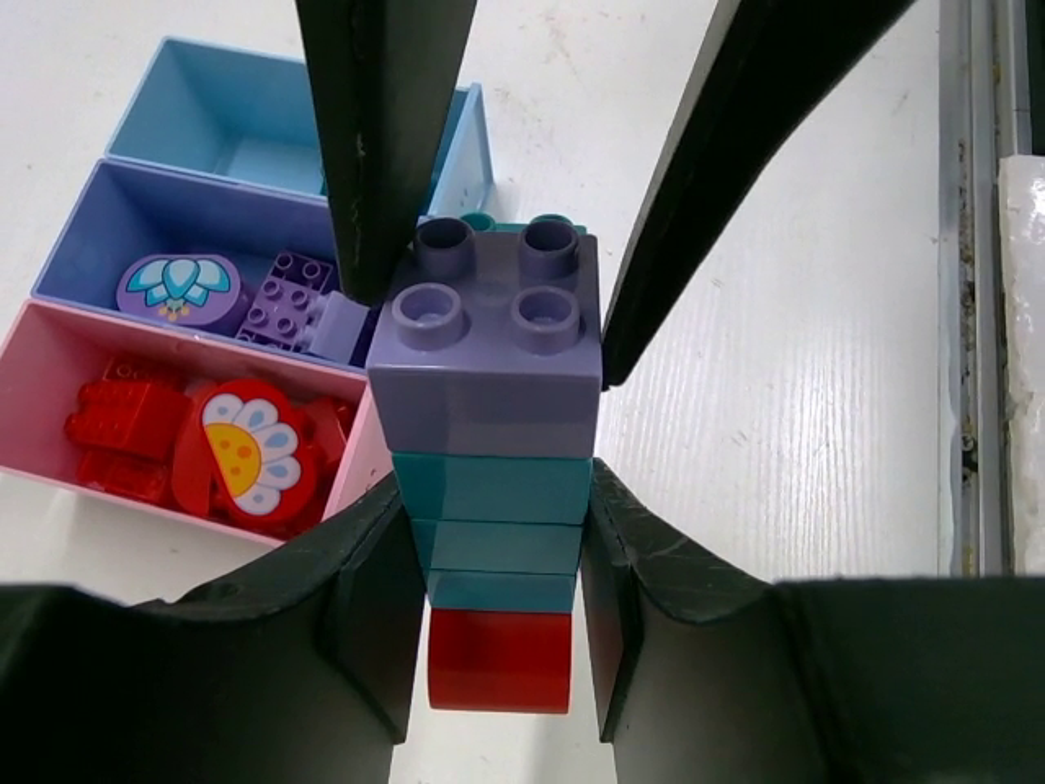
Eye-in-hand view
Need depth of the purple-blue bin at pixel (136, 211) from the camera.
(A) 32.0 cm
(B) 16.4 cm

(A) 32.0 cm

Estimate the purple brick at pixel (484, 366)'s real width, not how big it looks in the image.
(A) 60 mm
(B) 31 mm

(B) 31 mm

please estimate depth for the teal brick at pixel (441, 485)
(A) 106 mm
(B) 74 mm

(A) 106 mm

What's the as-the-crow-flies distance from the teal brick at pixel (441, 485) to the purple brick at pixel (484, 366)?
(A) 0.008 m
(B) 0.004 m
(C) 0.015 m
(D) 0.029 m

(D) 0.029 m

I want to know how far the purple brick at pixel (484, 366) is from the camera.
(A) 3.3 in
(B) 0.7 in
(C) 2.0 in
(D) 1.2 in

(A) 3.3 in

